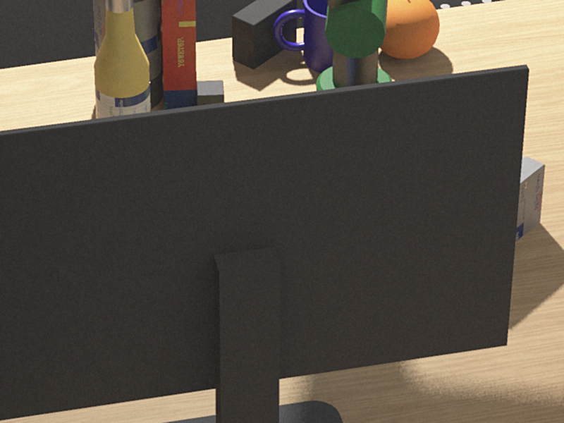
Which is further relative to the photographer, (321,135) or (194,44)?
(194,44)

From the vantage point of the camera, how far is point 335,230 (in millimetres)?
2186

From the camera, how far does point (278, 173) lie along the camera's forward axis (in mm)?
2132

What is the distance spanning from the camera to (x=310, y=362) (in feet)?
7.458

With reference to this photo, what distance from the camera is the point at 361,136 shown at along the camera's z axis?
2.129m

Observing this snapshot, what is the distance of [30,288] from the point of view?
2146 millimetres

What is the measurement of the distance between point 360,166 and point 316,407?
1.158 ft

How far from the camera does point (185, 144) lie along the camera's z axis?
209.2cm

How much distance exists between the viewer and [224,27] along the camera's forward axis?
13.980 feet

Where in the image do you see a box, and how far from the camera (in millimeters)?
[259,31], 2880 millimeters

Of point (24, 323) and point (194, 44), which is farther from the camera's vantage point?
point (194, 44)

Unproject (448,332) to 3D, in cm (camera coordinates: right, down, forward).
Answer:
(15.5, 11.3, 229.0)

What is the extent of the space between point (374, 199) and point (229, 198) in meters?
0.133

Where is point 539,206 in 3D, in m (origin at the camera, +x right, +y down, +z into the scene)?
(0.279, -0.005, 2.654)

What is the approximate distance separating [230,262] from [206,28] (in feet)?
6.974

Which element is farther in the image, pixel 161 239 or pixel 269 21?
pixel 269 21

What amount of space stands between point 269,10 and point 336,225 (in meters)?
0.755

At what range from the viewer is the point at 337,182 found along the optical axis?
2.154 m
